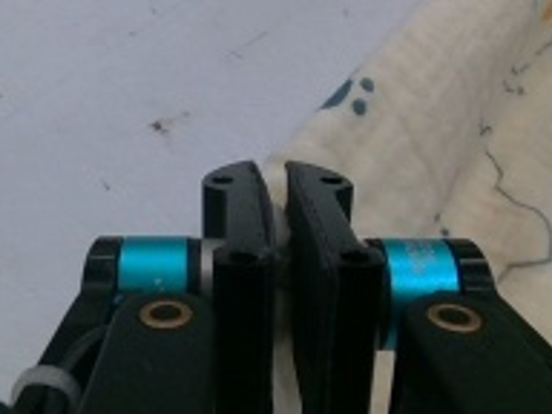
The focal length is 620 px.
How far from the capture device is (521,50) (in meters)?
0.198

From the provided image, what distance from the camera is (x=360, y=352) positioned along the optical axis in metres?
0.083

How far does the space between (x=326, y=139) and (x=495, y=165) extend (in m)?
0.066

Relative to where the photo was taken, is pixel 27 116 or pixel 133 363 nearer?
pixel 133 363

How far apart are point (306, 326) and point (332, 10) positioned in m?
0.171

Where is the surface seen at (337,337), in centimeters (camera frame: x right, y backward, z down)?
(0.8, -8.2, 1.7)

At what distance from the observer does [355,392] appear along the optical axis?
84 mm

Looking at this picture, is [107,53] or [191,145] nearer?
[191,145]

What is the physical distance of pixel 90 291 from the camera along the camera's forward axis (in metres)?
0.082

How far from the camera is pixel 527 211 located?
0.179 metres

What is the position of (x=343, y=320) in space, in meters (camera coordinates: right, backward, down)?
(0.008, -0.081, 0.014)

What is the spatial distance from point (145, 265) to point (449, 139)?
0.111 metres

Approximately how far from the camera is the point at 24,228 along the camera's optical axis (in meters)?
0.166

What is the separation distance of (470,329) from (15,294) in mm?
121

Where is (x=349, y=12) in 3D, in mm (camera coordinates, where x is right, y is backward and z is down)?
(27, -234, -73)

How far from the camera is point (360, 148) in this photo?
151 millimetres

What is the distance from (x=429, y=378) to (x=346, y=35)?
0.177 meters

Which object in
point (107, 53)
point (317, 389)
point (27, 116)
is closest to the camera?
point (317, 389)

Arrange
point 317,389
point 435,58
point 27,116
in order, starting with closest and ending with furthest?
point 317,389, point 435,58, point 27,116

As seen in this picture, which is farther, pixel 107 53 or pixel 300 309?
pixel 107 53

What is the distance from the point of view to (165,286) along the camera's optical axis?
85 mm

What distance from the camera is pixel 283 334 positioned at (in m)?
0.102

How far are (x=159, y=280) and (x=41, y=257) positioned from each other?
3.53 inches
